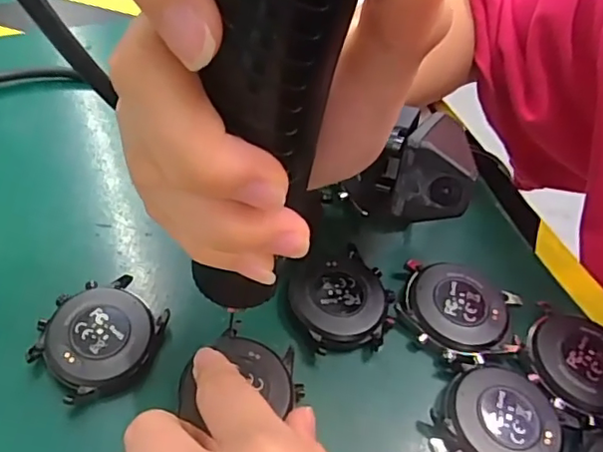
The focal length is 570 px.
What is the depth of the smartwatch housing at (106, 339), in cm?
23.6
